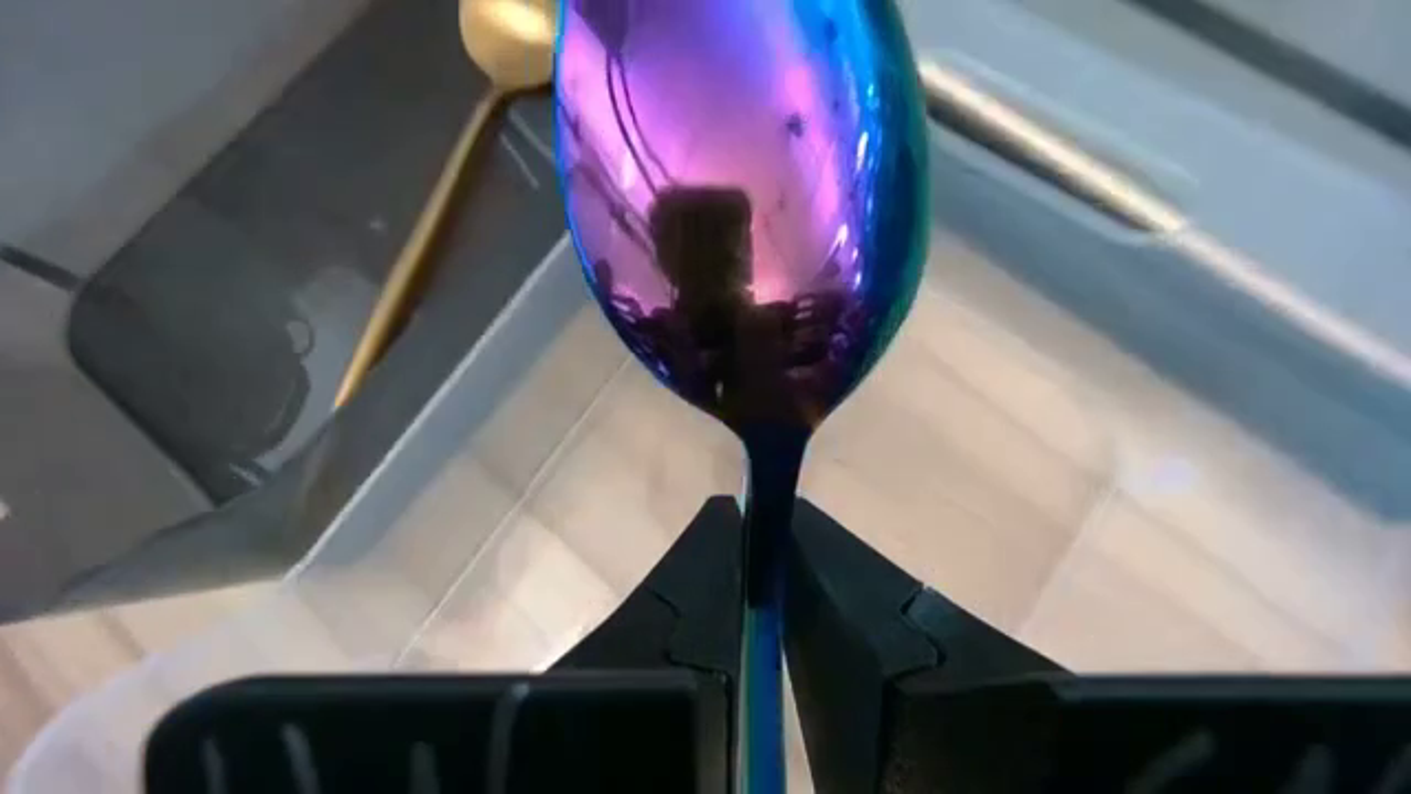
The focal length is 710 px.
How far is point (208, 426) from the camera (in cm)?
20.1
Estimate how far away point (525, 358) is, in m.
0.200
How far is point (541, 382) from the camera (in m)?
0.199
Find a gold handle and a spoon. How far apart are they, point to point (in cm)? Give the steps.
Gold handle: at (408, 272), depth ≈ 20.5 cm
Spoon: at (501, 54), depth ≈ 20.7 cm
Difference in the image plane ≈ 7.0 cm
Depth difference = 20.7 - 20.5 = 0.2 cm
Straight-line distance = sqrt(difference in the image plane^2 + depth difference^2) = sqrt(7.0^2 + 0.2^2) = 7.0 cm
